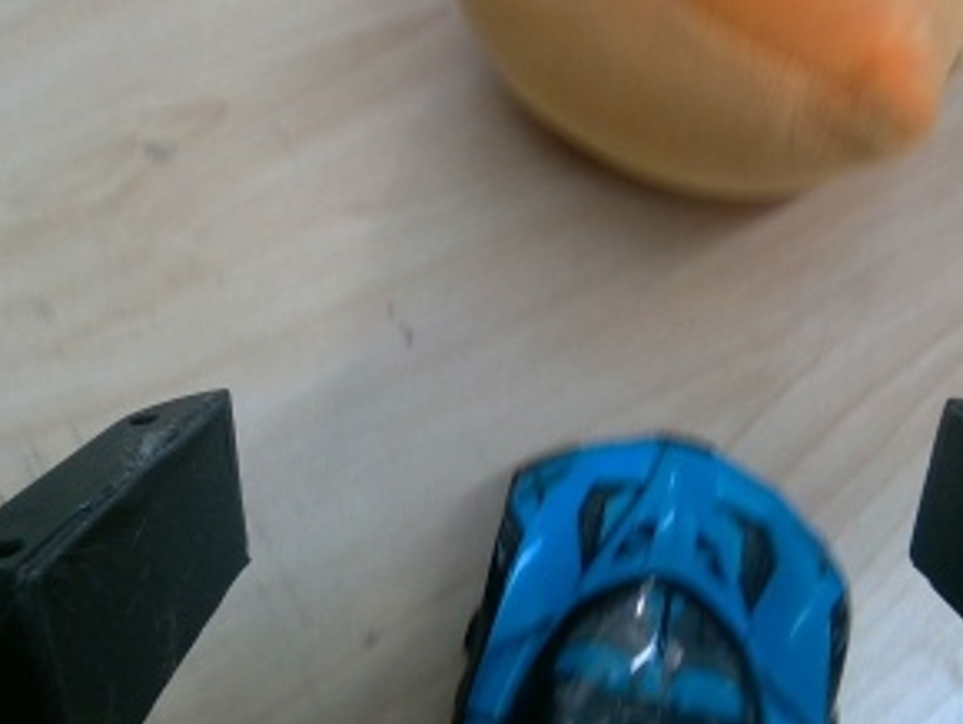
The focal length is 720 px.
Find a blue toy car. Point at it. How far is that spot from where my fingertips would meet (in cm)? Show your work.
Where the fingertips would meet: pixel (572, 446), depth ≈ 11.4 cm
Blue toy car: pixel (655, 642), depth ≈ 12.2 cm
Ahead = object depth - fingertip depth = 12.2 - 11.4 = 0.8 cm
Right of the fingertips ≈ 1.5 cm
Down from the fingertips ≈ 3.4 cm
Total distance = √(ahead² + right² + down²) = √(0.8² + 1.5² + 3.4²) = 3.8 cm
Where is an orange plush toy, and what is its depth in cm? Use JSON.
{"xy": [732, 97], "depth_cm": 13.2}
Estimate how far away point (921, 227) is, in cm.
18.6
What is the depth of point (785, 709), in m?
0.120
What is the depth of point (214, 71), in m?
0.206
